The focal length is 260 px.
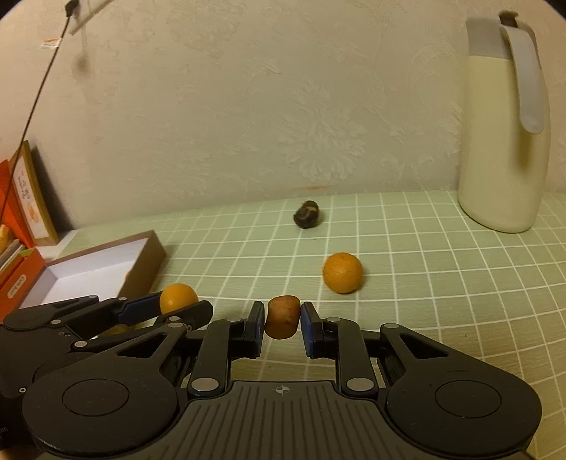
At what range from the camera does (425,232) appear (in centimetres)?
29.8

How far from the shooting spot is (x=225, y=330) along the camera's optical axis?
87 mm

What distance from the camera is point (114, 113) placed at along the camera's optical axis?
1.343 feet

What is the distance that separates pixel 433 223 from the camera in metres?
0.31

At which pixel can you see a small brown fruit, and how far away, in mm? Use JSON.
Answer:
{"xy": [282, 316], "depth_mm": 128}

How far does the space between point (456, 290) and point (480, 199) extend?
0.449ft

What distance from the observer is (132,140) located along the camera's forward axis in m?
0.44

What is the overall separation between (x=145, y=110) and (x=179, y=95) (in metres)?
0.08

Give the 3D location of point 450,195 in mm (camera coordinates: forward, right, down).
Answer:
(349, 259, -76)

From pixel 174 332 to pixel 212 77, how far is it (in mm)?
404

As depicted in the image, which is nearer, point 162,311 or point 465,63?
point 162,311

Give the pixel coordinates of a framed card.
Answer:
(25, 205)

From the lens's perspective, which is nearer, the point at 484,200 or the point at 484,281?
the point at 484,281

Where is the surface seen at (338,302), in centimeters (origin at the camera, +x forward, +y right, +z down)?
(25.0, 5.3, 5.6)

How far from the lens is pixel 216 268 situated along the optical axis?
1.095 ft

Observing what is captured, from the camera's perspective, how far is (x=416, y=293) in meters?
0.23

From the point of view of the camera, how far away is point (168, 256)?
0.38m

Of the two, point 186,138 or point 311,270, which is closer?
point 311,270

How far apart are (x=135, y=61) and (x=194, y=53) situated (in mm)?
128
